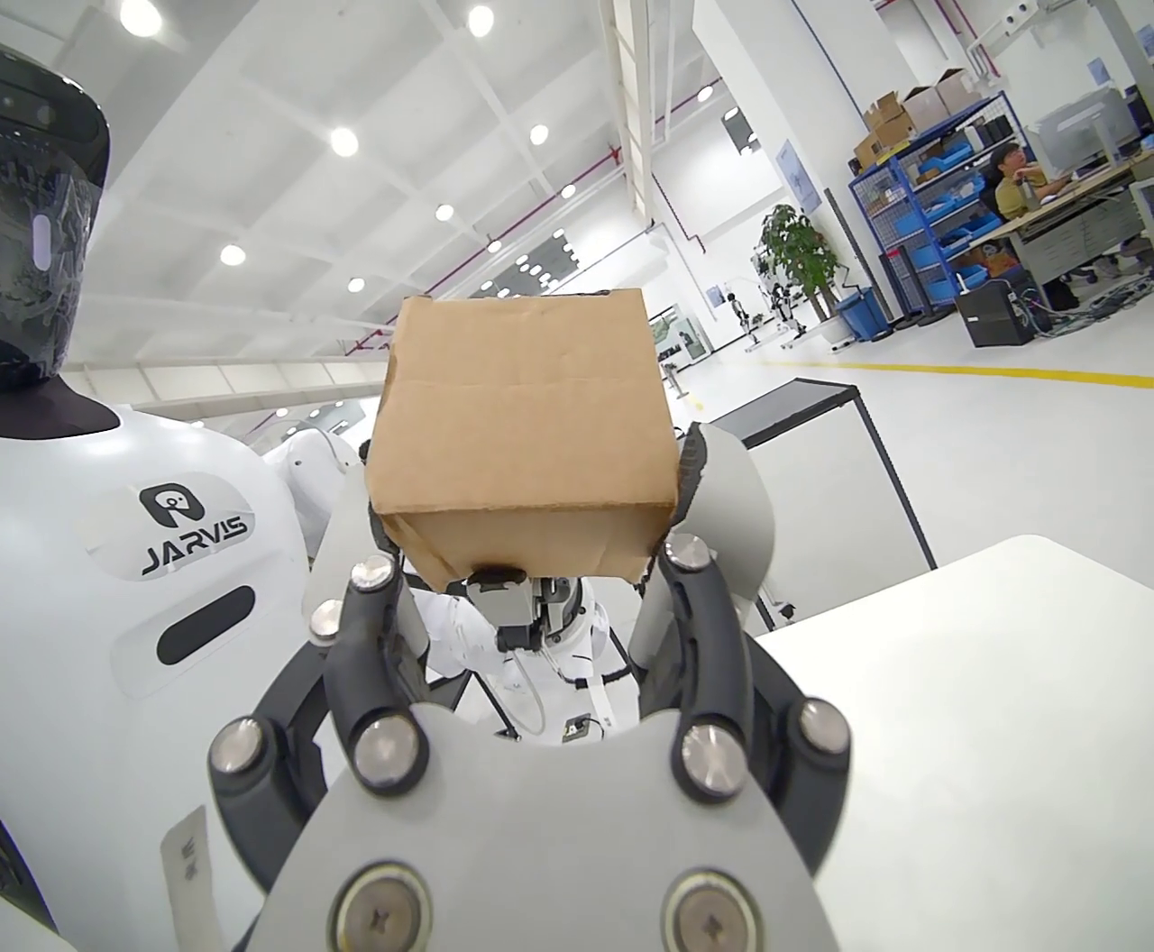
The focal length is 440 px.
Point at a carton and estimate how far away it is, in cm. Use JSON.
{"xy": [525, 424], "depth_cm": 10.8}
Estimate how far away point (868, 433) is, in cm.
87.2
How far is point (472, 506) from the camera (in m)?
0.098
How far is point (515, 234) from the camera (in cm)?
665.5
